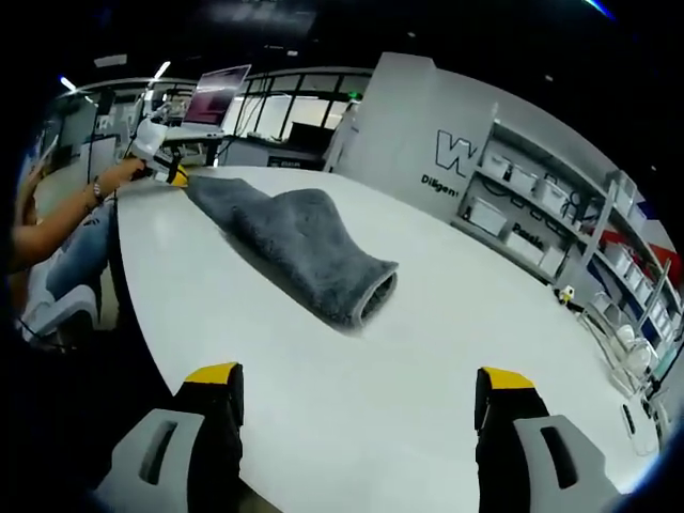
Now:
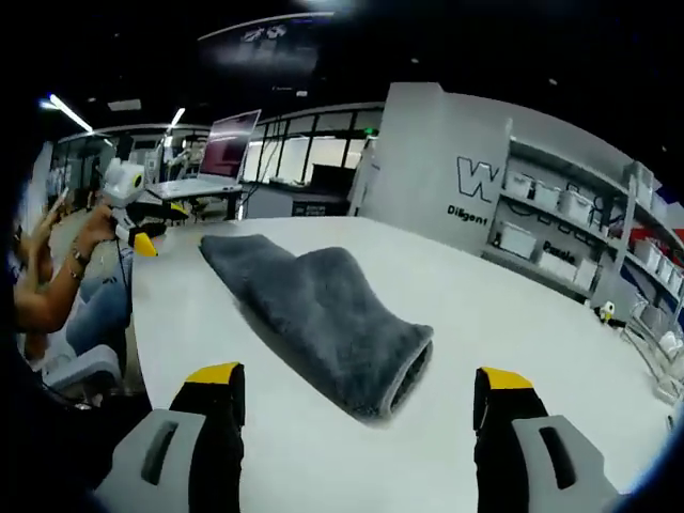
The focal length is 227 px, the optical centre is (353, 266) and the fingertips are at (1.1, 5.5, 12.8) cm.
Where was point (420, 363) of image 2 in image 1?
[386, 289]
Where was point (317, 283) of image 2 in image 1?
[298, 216]
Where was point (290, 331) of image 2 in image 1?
[274, 250]
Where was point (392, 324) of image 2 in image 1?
[363, 257]
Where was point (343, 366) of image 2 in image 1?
[320, 282]
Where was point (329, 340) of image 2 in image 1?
[308, 261]
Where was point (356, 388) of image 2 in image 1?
[331, 298]
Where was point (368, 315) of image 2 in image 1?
[342, 247]
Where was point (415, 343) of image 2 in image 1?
[382, 272]
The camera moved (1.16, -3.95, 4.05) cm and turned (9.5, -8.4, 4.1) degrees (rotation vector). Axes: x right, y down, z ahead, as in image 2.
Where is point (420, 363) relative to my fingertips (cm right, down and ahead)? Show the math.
Match in image 1: (386, 289)
Lens distortion: too large to triangulate
Depth by eye ≈ 24.6 cm
Right of the camera ≈ 8.1 cm
Down from the camera ≈ 11.7 cm
From the fingertips = (right, down, depth) - fingertips = (8.1, 11.7, 24.6) - (1.1, 5.5, 12.8) = (7.0, 6.2, 11.8) cm
If I closed now, would that point be between the fingertips? no
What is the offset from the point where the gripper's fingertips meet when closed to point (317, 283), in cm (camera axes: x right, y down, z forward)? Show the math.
Match in image 1: (298, 216)
Lens distortion: too large to triangulate
Depth by eye ≈ 30.2 cm
Right of the camera = (x - centre x) × depth / focal length = (317 - 353) × 30.2 / 227 = -4.8 cm
Down from the camera = (y - centre y) × depth / focal length = (283 - 266) × 30.2 / 227 = 2.3 cm
From the fingertips = (right, down, depth) - fingertips = (-4.8, 2.3, 30.2) - (1.1, 5.5, 12.8) = (-5.9, -3.2, 17.4) cm
If I closed now, would that point be between the fingertips? no
